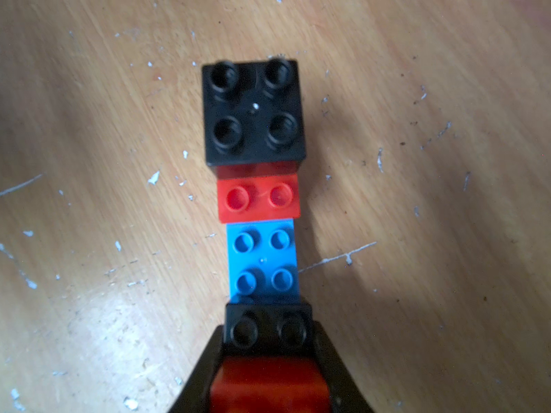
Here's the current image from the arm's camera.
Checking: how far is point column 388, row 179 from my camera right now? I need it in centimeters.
13.7

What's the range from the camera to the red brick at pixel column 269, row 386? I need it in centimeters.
6.0

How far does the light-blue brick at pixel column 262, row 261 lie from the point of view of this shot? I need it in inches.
3.5

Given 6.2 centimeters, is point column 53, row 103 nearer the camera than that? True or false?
false

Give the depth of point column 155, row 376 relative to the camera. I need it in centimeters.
11.4

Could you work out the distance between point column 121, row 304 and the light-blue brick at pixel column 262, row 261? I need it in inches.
3.4

